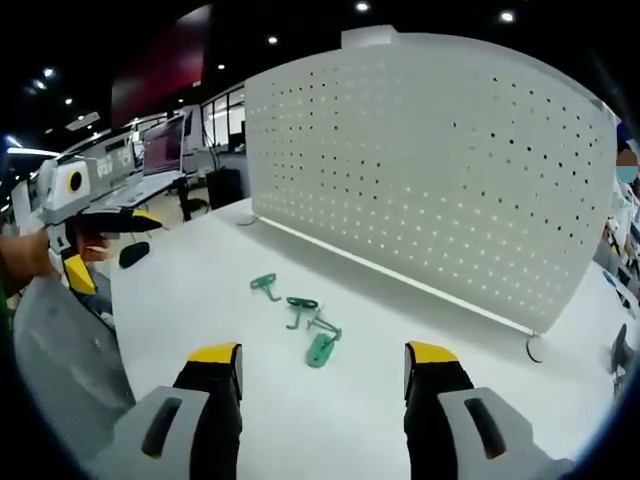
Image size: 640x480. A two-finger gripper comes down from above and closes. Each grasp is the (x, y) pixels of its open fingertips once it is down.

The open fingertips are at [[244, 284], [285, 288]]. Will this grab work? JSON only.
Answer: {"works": false, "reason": "slips"}

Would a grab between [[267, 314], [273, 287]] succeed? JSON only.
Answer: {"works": false, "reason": "slips"}

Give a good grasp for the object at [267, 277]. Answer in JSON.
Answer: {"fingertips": [[266, 300], [272, 272]]}

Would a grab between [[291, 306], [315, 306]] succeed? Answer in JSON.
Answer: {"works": false, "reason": "too_narrow"}

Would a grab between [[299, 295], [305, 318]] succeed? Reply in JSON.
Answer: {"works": true}

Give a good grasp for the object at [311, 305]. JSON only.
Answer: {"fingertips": [[280, 303], [327, 308]]}

